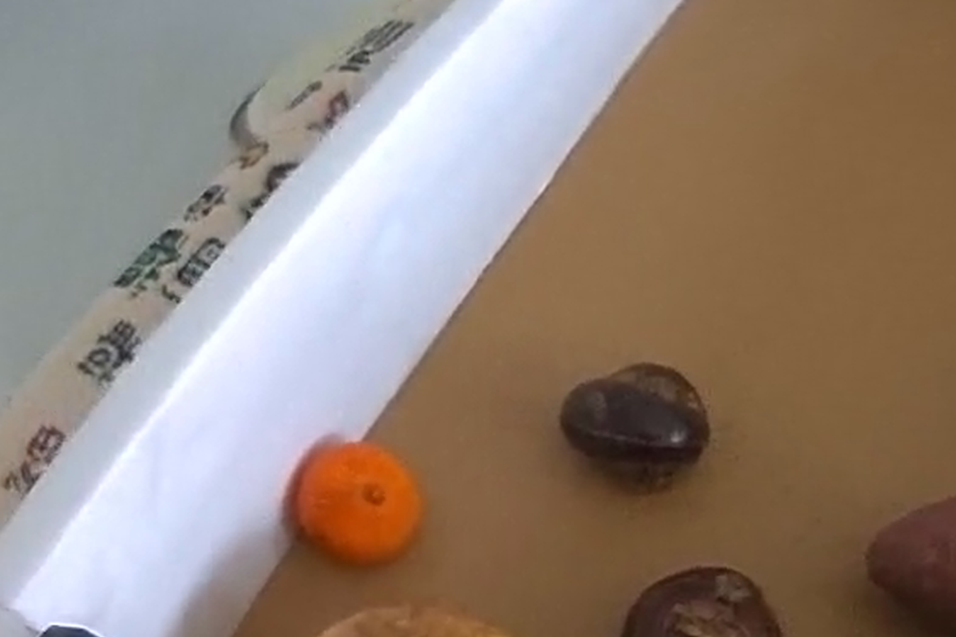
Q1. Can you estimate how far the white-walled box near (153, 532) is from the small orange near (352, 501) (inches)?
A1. 2.5 in.

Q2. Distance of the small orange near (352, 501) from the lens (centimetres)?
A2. 27.9 cm.

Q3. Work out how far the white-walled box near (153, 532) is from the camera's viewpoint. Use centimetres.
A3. 22.7 cm.

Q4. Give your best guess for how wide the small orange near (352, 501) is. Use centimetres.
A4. 3.6 cm.

